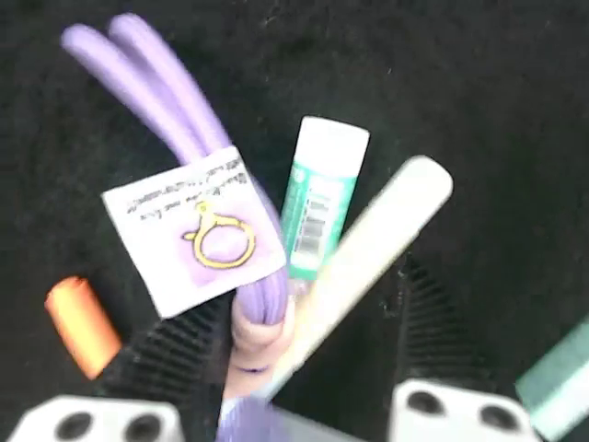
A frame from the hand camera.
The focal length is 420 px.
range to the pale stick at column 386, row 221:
13.7 cm.
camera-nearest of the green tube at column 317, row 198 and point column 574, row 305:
The green tube at column 317, row 198.
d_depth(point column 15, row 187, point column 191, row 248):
3.0 cm.
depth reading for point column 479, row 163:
14.3 cm.
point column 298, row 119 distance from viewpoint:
13.5 cm.
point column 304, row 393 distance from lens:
16.2 cm.
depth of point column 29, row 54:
12.3 cm.
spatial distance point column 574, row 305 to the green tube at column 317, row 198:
11.3 cm.
